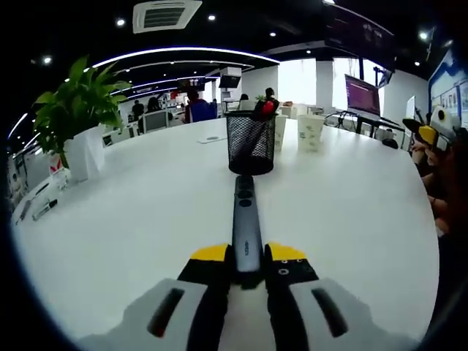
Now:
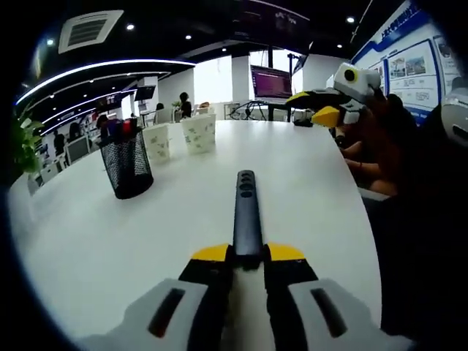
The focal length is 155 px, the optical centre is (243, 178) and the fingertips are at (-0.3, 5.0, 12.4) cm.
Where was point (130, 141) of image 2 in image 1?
[265, 122]
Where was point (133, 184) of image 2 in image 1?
[249, 163]
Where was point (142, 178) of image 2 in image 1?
[259, 160]
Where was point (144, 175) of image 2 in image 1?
[265, 158]
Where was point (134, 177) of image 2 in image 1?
[251, 157]
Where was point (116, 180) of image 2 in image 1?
[234, 155]
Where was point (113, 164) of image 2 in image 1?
[238, 139]
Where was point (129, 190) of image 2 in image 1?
[244, 167]
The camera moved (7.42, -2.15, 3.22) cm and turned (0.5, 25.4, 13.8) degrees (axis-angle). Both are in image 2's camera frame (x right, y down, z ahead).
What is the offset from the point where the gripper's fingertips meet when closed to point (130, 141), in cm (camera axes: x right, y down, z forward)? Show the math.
In image 1: (265, 122)
Lens distortion: too large to triangulate
Estimated depth: about 16.9 cm
Right of the camera: about -15.8 cm
Down from the camera: about -5.2 cm
Offset = (right, down, depth) - fingertips = (-15.8, -5.2, 16.9) - (-0.3, 5.0, 12.4) = (-15.5, -10.2, 4.5) cm
Between the fingers? no
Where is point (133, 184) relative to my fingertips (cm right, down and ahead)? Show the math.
In image 1: (249, 163)
Lens distortion: too large to triangulate
Estimated depth: about 19.0 cm
Right of the camera: about -16.6 cm
Down from the camera: about 0.9 cm
Offset = (right, down, depth) - fingertips = (-16.6, 0.9, 19.0) - (-0.3, 5.0, 12.4) = (-16.3, -4.1, 6.6) cm
Between the fingers? no
